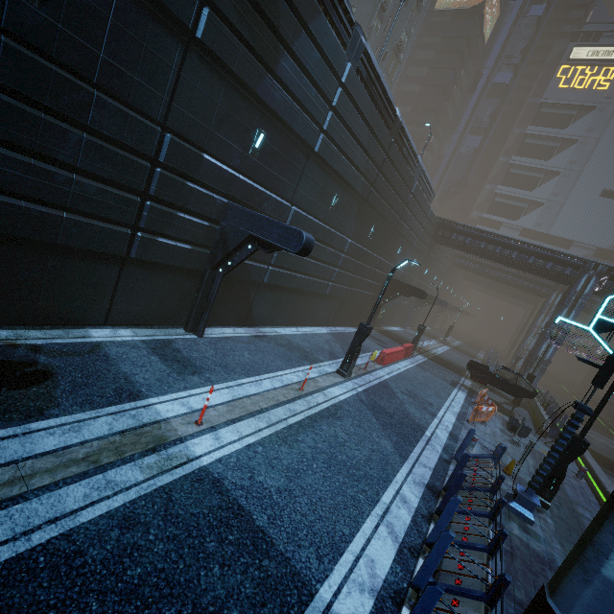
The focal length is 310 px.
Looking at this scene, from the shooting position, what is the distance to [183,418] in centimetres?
689

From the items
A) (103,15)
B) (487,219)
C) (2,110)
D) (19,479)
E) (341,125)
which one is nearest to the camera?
(19,479)

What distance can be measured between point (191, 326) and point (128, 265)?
315cm

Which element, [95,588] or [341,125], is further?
[341,125]

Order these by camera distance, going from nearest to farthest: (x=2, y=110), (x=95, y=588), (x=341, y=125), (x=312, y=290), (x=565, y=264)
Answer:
1. (x=95, y=588)
2. (x=2, y=110)
3. (x=341, y=125)
4. (x=312, y=290)
5. (x=565, y=264)

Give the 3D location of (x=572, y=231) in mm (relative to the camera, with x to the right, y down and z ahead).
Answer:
(48658, -13814, 56312)

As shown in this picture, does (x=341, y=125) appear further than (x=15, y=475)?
Yes

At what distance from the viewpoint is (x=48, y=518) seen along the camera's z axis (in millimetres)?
4078

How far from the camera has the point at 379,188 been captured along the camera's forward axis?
1848 cm

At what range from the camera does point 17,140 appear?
6.16 metres

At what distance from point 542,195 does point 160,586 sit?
76624mm

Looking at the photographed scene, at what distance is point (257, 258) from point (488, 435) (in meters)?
13.0

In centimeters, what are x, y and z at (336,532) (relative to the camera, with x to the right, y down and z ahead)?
(54, 417, 567)

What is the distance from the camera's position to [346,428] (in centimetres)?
940

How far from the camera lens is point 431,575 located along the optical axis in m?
5.04

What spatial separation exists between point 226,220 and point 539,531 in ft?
42.7

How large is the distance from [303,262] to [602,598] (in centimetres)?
1374

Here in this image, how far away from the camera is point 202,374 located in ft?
29.6

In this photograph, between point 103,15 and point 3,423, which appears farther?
point 103,15

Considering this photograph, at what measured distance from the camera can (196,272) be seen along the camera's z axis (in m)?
11.1

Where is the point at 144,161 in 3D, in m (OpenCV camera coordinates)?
(-4.31, -3.85, 8.13)

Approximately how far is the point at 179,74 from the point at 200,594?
10848 mm

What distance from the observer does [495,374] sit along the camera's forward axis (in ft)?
62.1
